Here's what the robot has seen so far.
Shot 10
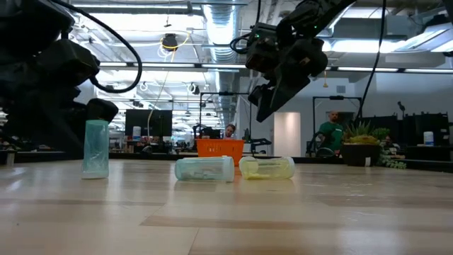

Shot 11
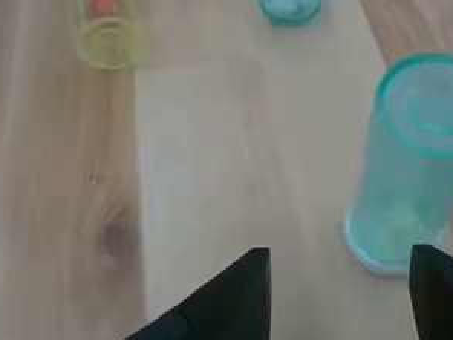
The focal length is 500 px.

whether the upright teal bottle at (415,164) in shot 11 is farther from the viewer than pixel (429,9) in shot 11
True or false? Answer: False
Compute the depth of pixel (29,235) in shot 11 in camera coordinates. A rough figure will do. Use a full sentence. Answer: The depth of pixel (29,235) in shot 11 is 15 centimeters.
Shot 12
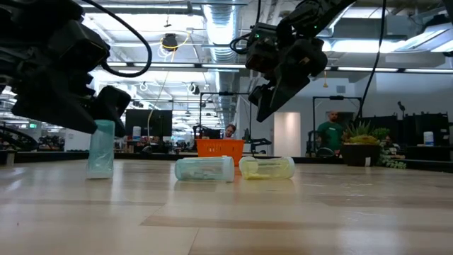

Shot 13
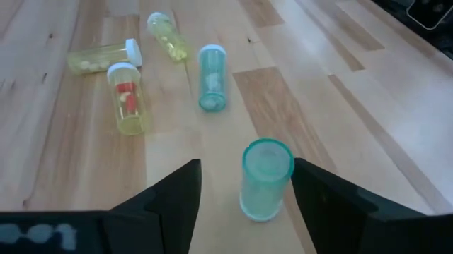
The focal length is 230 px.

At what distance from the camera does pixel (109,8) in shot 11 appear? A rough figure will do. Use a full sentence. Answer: From where the picture was taken, pixel (109,8) in shot 11 is about 20 centimeters away.
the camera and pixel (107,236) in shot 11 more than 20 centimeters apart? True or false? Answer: False
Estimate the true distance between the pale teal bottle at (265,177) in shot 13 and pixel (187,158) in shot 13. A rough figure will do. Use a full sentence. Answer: distance from the pale teal bottle at (265,177) in shot 13 to pixel (187,158) in shot 13 is roughly 9 centimeters
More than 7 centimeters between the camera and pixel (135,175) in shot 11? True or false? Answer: True
